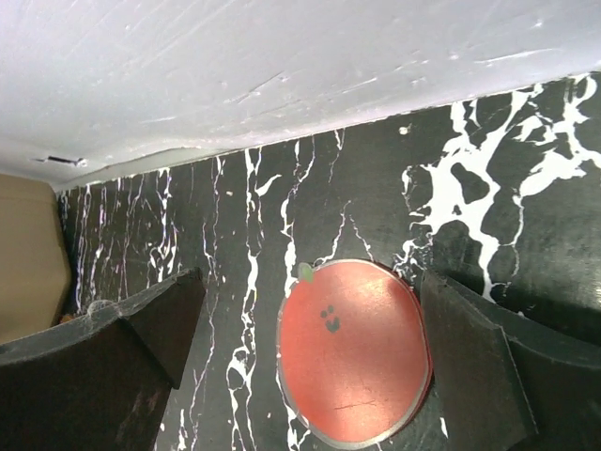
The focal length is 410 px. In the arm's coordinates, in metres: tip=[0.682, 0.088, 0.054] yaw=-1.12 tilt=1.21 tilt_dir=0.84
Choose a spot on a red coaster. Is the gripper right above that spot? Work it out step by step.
Red coaster: pixel (355, 364)
Going straight down, the gripper lands at: (368, 280)
Gap right in the picture ≈ -0.009 m
Gap up in the picture ≈ -0.035 m
Picture right, in the arm's axes = (cos(yaw), sin(yaw)) = (cos(-1.12), sin(-1.12)) = (0.436, -0.900)
Picture up, in the arm's axes = (-sin(yaw), cos(yaw)) = (0.900, 0.436)
Move = gap right × picture right + gap up × picture up = -0.009 × (0.436, -0.900) + (-0.035) × (0.900, 0.436) = (-0.035, -0.007) m
Target = tip + move = (0.682, 0.088) + (-0.035, -0.007) = (0.647, 0.081) m
Distance to move = √((-0.035)² + (-0.007)²) = 0.036 m
Lined up (within 0.02 m)? 0.036 ≥ 0.02, so no
